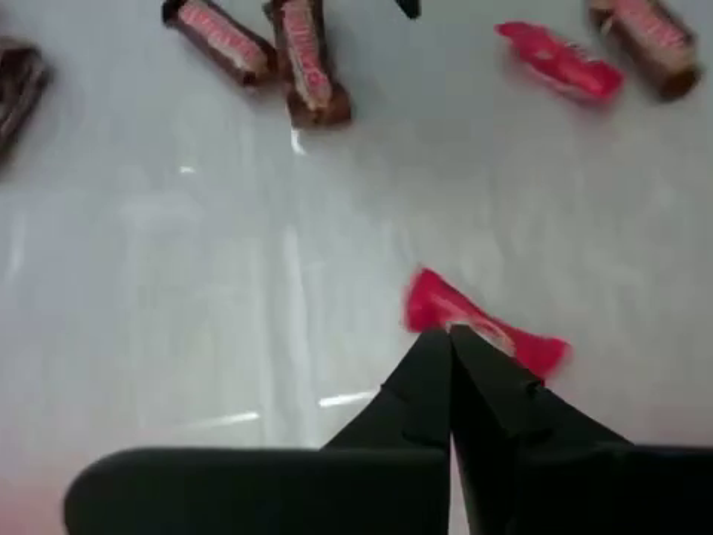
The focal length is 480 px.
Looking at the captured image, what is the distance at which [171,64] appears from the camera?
0.34 meters

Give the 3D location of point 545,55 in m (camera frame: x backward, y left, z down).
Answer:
(-0.285, -0.116, -0.130)

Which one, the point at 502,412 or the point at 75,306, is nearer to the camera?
the point at 502,412

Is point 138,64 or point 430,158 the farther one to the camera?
point 138,64

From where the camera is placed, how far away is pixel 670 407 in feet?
0.79

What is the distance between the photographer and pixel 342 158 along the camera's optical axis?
11.94 inches

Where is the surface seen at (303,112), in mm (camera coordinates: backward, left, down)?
(-300, 31, -95)

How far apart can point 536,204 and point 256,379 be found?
19.2 centimetres

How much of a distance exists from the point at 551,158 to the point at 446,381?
0.822 feet

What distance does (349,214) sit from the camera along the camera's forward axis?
0.960 ft

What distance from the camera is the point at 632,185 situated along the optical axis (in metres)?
0.28

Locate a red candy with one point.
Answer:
[486,323]

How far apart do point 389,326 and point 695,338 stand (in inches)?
6.72

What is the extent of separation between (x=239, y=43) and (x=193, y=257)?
139mm

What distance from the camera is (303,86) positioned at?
0.29 meters

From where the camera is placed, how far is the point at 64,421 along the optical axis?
280 millimetres

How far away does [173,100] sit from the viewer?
32.8 centimetres

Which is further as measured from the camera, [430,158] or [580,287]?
[430,158]
